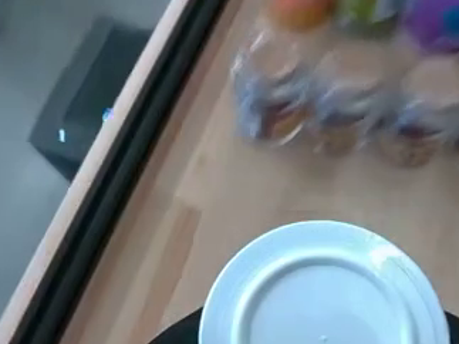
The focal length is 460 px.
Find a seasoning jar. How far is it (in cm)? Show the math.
Position in the image: (270, 73)
Edges: (270, 30), (270, 142)
Apparent span = 142 - 30 = 112 px
Real span ≈ 5.9 cm
Distance from the camera = focal length × real span / apparent span = 460 × 5.9 / 112 = 24.2 cm
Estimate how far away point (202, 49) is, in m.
0.349
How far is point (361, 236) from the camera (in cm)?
8.9
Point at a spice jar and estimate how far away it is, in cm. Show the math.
Position in the image: (347, 87)
Edges: (311, 97), (383, 100)
Apparent span = √((383 - 311)² + (100 - 97)²) = 72 px
Real span ≈ 3.6 cm
Distance from the camera = focal length × real span / apparent span = 460 × 3.6 / 72 = 23.0 cm
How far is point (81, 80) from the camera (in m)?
0.678
